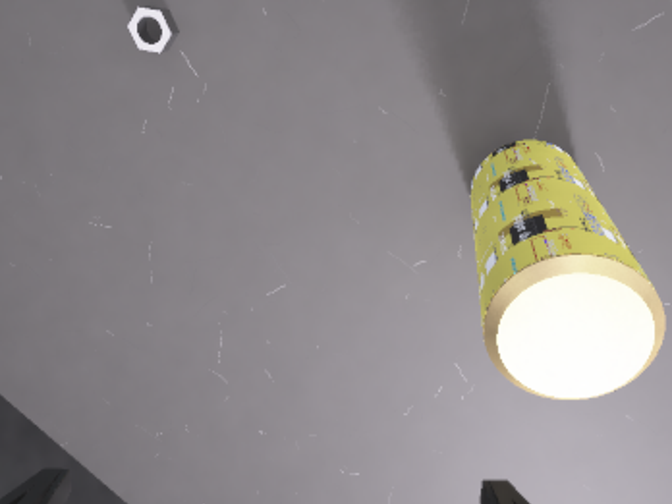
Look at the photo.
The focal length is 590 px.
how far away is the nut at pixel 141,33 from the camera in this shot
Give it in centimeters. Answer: about 29.0cm
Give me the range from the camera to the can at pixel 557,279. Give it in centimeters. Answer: about 17.1cm
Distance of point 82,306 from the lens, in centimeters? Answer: about 37.9cm
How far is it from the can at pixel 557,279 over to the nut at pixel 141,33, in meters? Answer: about 0.230m
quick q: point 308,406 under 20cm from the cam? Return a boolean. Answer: false
